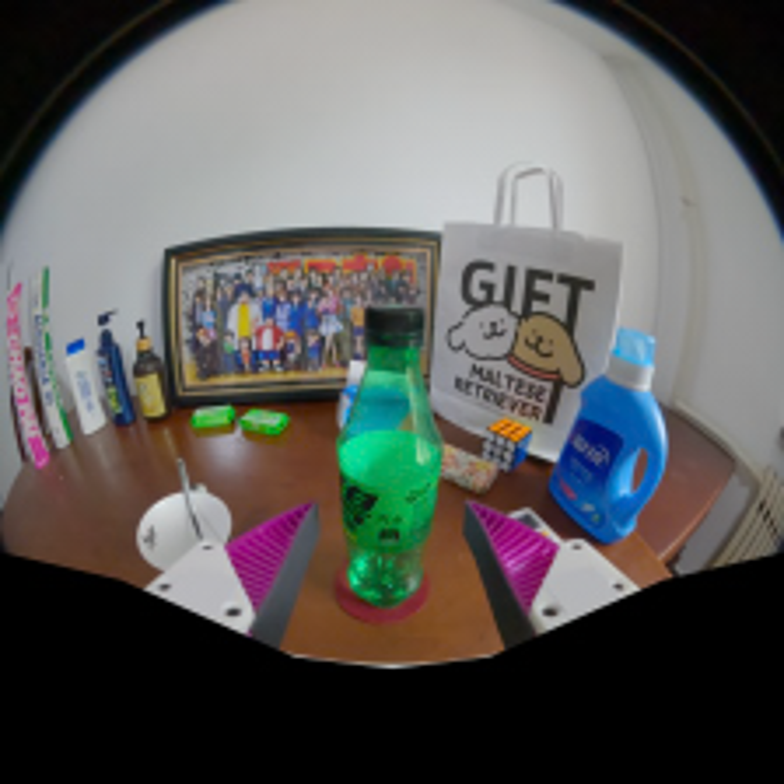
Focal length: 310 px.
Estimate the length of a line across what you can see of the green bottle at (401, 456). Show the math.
Actual size ≈ 5.8 cm
Opposite edges: (337, 456), (439, 456)
Size in the image = 439 - 337 = 102 px
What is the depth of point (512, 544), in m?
0.105
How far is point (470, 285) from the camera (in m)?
0.468
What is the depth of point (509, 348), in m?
0.445
